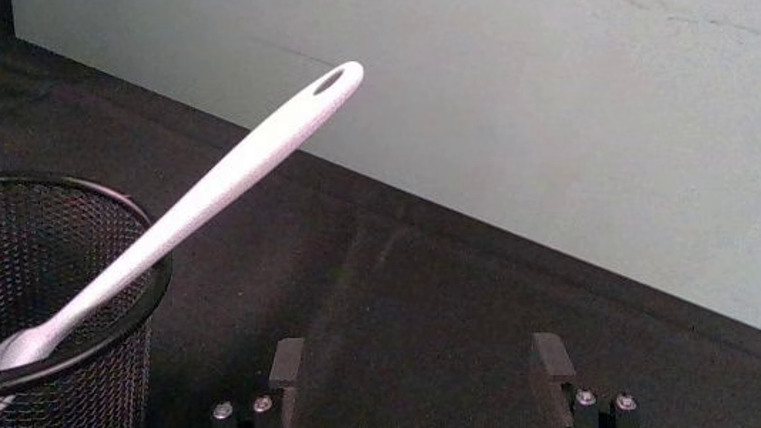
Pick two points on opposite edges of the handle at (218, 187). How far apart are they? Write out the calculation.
Physical size ≈ 13.4 cm
Edge pixels: (54, 332), (359, 64)
Size in pixels = sqrt((359 - 54)^2 + (332 - 64)^2) = 406 px
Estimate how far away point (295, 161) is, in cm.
41.4
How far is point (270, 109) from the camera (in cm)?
80.1
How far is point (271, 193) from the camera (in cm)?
38.3
